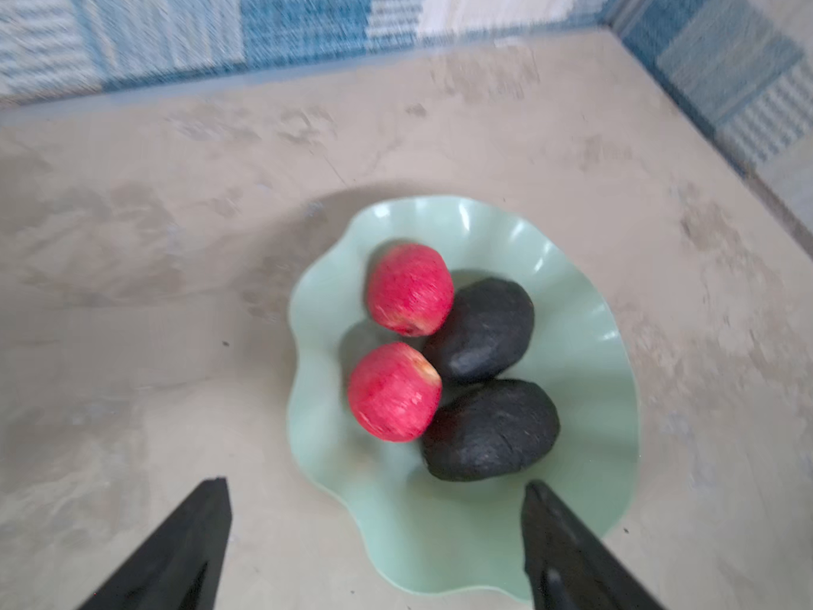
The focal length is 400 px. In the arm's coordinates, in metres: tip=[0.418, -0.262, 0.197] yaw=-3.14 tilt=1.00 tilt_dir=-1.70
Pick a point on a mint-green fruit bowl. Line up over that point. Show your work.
Mint-green fruit bowl: at (439, 530)
Spot straight below the gripper: (311, 515)
Gap right in the image ≈ 0.068 m
Gap up in the image ≈ -0.008 m
Image right, in the arm's axes = (cos(yaw), sin(yaw)) = (cos(-3.14), sin(-3.14)) = (-1.000, -0.002)
Image up, in the arm's axes = (-sin(yaw), cos(yaw)) = (0.002, -1.000)
Move = gap right * image right + gap up * image up = 0.068 * (-1.000, -0.002) + (-0.008) * (0.002, -1.000) = (-0.068, 0.008) m
Target = tip + move = (0.418, -0.262) + (-0.068, 0.008) = (0.350, -0.254) m
Distance to move = sqrt((-0.068)^2 + 0.008^2) = 0.068 m
Already lined up (within 0.02 m)? 0.068 >= 0.02, so no
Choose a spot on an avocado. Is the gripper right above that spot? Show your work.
Avocado: at (495, 431)
Spot straight below the gripper: (311, 515)
Gap right in the image ≈ 0.103 m
Gap up in the image ≈ 0.040 m
Image right, in the arm's axes = (cos(yaw), sin(yaw)) = (cos(-3.14), sin(-3.14)) = (-1.000, -0.002)
Image up, in the arm's axes = (-sin(yaw), cos(yaw)) = (0.002, -1.000)
Move = gap right * image right + gap up * image up = 0.103 * (-1.000, -0.002) + 0.040 * (0.002, -1.000) = (-0.103, -0.040) m
Target = tip + move = (0.418, -0.262) + (-0.103, -0.040) = (0.315, -0.302) m
Distance to move = sqrt((-0.103)^2 + (-0.040)^2) = 0.110 m
Lined up (within 0.02 m)? 0.110 >= 0.02, so no
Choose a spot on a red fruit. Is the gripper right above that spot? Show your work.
Red fruit: at (396, 382)
Spot straight below the gripper: (311, 515)
Gap right in the image ≈ 0.041 m
Gap up in the image ≈ 0.065 m
Image right, in the arm's axes = (cos(yaw), sin(yaw)) = (cos(-3.14), sin(-3.14)) = (-1.000, -0.002)
Image up, in the arm's axes = (-sin(yaw), cos(yaw)) = (0.002, -1.000)
Move = gap right * image right + gap up * image up = 0.041 * (-1.000, -0.002) + 0.065 * (0.002, -1.000) = (-0.041, -0.065) m
Target = tip + move = (0.418, -0.262) + (-0.041, -0.065) = (0.377, -0.327) m
Distance to move = sqrt((-0.041)^2 + (-0.065)^2) = 0.077 m
Lined up (within 0.02 m)? 0.077 >= 0.02, so no
